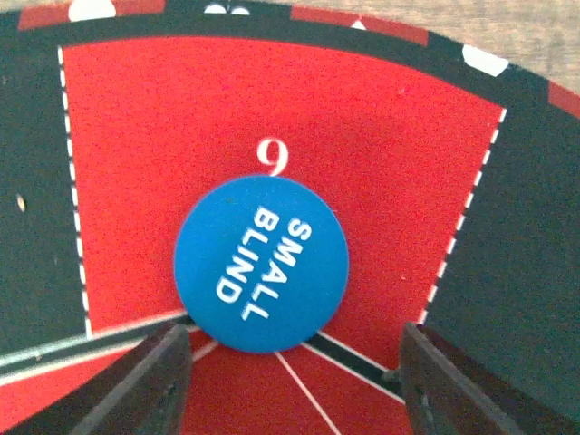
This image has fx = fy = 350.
The distance from the camera to the blue button is 9.8 cm.
